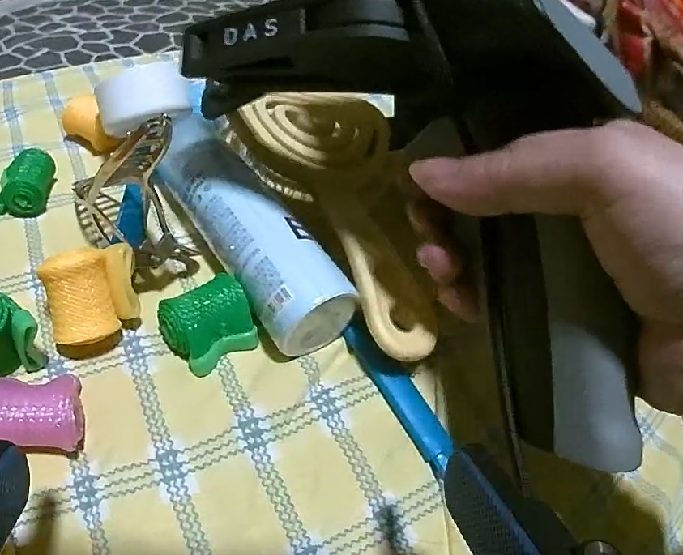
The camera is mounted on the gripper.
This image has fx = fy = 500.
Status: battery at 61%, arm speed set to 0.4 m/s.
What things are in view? Hair rollers, bottle, hairbrush, eyelash curler, blue stick-like item, checked cloth, hand, black-and-grey device
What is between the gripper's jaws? Nothing that can be seen
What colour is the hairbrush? The hairbrush is cream.
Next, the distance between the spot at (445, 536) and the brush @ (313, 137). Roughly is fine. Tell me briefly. Between the spot at (445, 536) and the brush @ (313, 137), the distance is 18 centimeters.
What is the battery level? The battery is at 61%.
